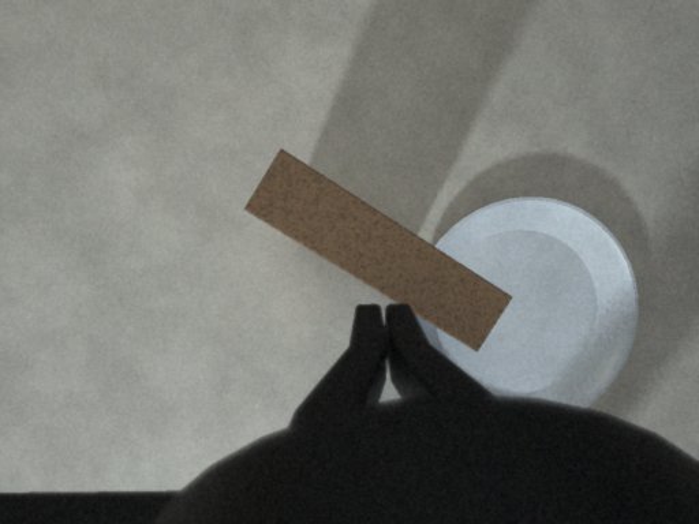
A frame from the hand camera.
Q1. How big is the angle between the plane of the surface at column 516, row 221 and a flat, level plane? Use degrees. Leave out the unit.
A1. 25

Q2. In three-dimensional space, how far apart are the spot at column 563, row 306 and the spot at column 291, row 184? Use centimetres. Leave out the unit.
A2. 33.6

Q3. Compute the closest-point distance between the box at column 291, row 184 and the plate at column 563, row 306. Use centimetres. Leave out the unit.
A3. 1.2

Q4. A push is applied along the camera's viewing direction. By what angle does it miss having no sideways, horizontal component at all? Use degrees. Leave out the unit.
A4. 7

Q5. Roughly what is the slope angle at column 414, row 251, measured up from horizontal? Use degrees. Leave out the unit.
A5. 0

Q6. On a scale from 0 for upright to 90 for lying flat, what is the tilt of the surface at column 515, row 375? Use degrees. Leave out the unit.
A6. 90

